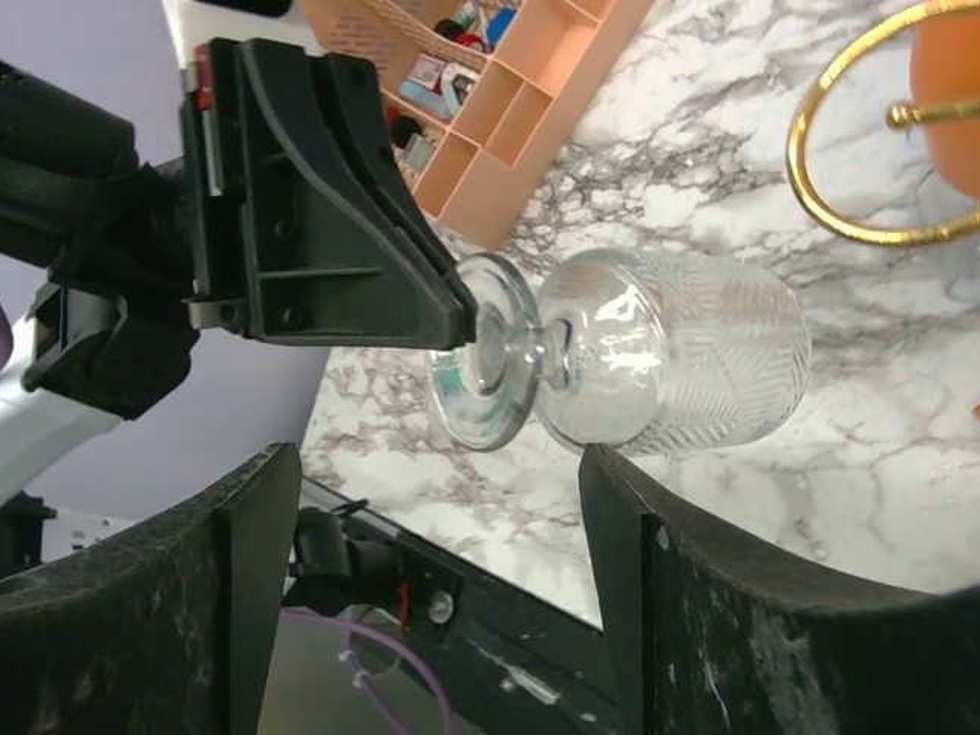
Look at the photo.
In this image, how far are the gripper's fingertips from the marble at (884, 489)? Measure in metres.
0.385
